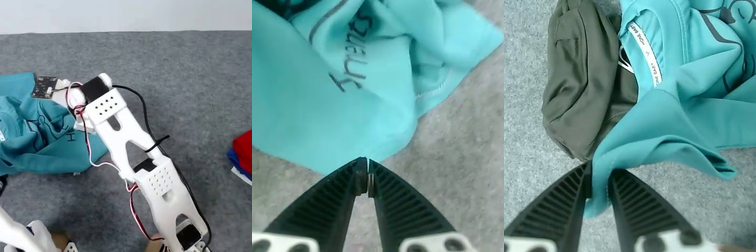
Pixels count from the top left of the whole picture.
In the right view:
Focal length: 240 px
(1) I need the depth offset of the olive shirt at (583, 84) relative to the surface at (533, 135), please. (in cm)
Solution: -5.9 centimetres
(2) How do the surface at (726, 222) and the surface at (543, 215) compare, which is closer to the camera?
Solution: the surface at (543, 215)
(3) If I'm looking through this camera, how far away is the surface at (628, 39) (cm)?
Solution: 24.6 centimetres
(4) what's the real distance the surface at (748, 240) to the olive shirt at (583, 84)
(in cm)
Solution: 23.0 centimetres
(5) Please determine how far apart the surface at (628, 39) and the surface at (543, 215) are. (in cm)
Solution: 20.3 centimetres
